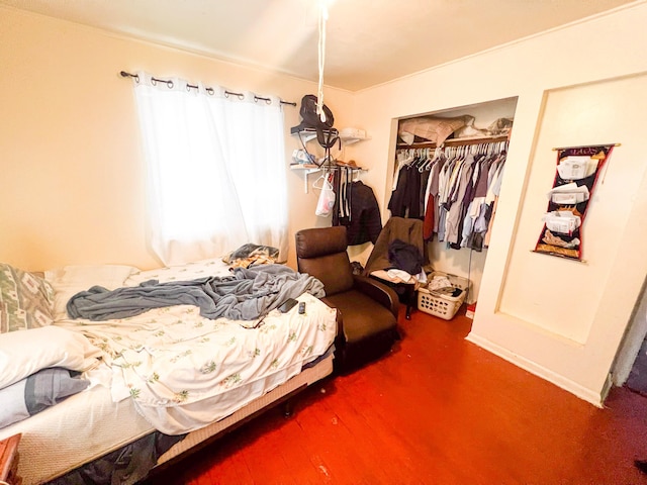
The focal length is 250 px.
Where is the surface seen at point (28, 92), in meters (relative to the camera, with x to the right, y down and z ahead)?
(-1.89, -0.96, 1.60)

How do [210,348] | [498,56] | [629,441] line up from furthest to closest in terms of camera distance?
1. [498,56]
2. [629,441]
3. [210,348]

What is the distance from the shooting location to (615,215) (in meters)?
1.58

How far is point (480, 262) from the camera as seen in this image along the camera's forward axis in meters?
2.76

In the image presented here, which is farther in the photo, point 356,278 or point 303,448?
point 356,278

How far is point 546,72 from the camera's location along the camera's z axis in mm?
1685

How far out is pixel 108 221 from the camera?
1948 millimetres

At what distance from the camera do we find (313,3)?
4.68 feet

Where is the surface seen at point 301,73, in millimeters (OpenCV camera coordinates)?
(-215, -1678, 2473)

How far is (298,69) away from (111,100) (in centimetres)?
155

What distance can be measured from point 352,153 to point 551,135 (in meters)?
1.96

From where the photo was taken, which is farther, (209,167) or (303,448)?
(209,167)

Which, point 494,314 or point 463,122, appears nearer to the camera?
point 494,314

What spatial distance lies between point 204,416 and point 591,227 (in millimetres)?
2580

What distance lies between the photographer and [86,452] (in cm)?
94

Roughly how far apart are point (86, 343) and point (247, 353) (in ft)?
2.28

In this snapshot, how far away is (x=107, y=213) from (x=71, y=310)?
32.1 inches

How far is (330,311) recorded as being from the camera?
1.61 meters

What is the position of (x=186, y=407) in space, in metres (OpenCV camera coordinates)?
(-0.61, 0.74, 1.11)

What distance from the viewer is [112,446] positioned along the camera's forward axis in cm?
99

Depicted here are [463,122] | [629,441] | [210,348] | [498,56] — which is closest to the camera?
[210,348]

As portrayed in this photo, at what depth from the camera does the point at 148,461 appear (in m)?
1.06

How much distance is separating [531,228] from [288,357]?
203cm
